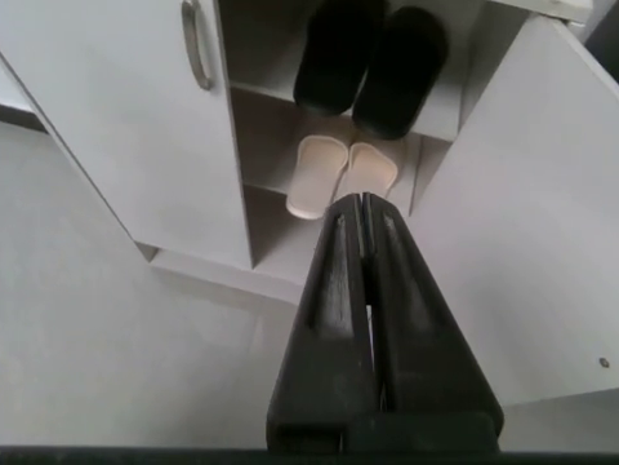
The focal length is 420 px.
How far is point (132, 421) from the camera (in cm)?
92.0
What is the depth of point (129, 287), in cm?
103.3
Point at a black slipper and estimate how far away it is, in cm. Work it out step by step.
Position in the image: (406, 63)
Opposite edges: (372, 60), (430, 87)
Size in pixels = sqrt((430 - 372)^2 + (87 - 60)^2) = 64 px
Physical size ≈ 8.1 cm
Depth = focal length * physical size / size in pixels = 420 * 8.1 / 64 = 53.2 cm
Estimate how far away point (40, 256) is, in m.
1.06
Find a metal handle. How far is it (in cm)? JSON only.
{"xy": [188, 39], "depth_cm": 34.4}
